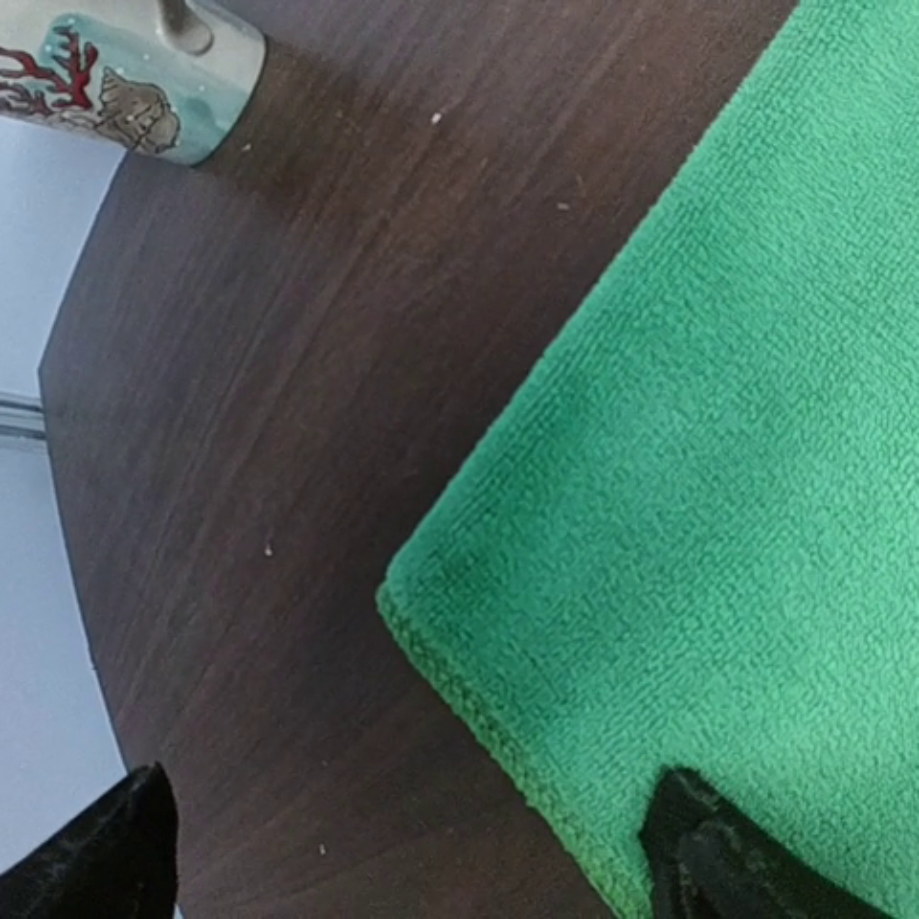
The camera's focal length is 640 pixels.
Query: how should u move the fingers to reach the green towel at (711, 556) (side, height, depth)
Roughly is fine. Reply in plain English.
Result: Estimate: 45 millimeters right, 39 millimeters up and 15 millimeters forward.
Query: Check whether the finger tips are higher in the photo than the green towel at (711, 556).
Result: No.
